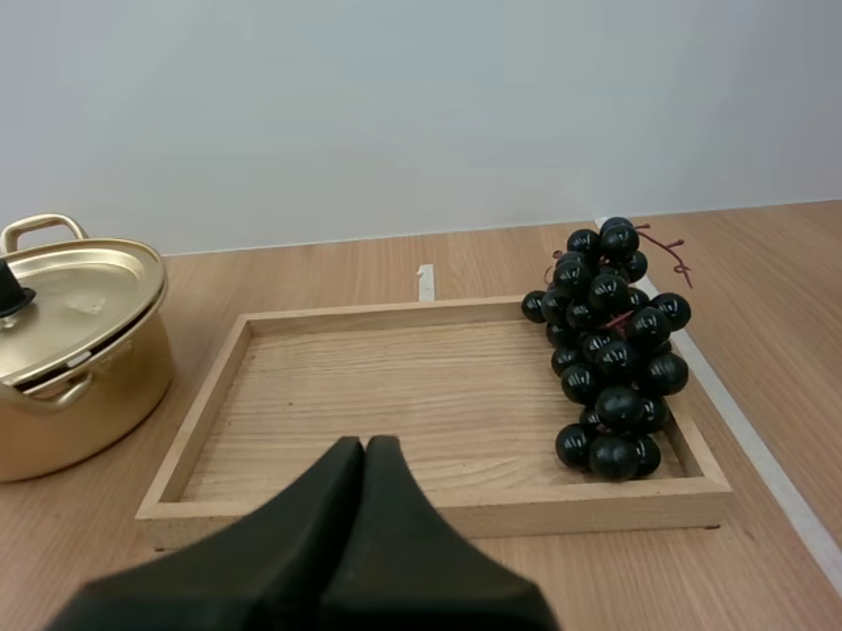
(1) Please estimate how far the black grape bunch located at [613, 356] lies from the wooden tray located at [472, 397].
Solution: Somewhere around 3.3 inches.
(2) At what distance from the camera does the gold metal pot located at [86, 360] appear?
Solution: Maybe 9.8 inches.
